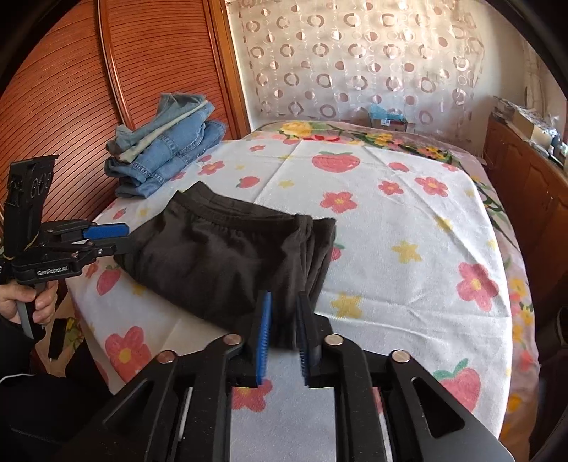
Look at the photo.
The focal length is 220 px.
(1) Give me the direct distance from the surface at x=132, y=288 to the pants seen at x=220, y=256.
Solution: The pants seen at x=220, y=256 lie at a distance from the surface at x=132, y=288 of about 0.124m.
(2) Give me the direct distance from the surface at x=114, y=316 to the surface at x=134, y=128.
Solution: The surface at x=134, y=128 lies at a distance from the surface at x=114, y=316 of about 0.900m.
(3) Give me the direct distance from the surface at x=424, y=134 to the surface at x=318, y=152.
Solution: The surface at x=318, y=152 lies at a distance from the surface at x=424, y=134 of about 1.802m.
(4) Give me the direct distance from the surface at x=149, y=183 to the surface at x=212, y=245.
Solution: The surface at x=212, y=245 lies at a distance from the surface at x=149, y=183 of about 0.264m.
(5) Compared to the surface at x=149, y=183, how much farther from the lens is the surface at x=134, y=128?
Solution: The depth offset of the surface at x=134, y=128 relative to the surface at x=149, y=183 is 0.349m.
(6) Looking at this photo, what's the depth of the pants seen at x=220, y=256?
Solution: The pants seen at x=220, y=256 have a depth from the camera of 0.191m.
